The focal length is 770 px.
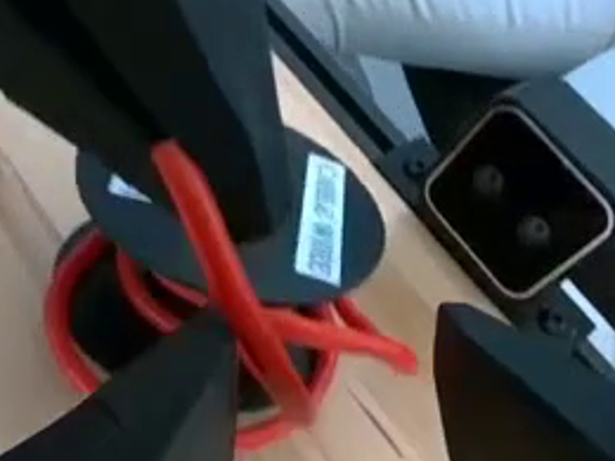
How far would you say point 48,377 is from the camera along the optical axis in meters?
0.169

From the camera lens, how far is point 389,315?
8.29 inches

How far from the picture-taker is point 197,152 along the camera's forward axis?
0.091m

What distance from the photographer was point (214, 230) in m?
0.093

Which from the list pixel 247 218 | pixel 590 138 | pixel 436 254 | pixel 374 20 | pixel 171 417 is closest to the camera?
pixel 171 417

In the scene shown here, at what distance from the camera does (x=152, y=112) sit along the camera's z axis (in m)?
0.087

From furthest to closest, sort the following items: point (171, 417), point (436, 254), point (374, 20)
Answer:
point (374, 20), point (436, 254), point (171, 417)

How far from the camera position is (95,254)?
166 mm

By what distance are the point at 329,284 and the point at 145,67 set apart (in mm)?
55

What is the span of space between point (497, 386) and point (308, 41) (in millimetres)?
197

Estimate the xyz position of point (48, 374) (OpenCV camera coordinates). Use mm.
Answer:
(-58, 32, 169)

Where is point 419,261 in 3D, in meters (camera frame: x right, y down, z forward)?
(0.032, 0.009, 0.225)

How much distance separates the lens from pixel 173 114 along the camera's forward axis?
8.7 centimetres

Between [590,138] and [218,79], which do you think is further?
[590,138]

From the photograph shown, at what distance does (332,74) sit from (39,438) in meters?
0.205

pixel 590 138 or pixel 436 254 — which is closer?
pixel 590 138

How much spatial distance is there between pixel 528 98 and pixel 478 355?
121mm

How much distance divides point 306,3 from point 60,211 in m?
0.373

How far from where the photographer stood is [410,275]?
0.220m

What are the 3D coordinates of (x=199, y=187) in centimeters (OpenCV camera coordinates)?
(-1.3, -0.5, 9.2)

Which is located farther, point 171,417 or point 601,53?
point 601,53

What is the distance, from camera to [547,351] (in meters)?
0.084

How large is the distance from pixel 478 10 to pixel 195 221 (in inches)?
19.30
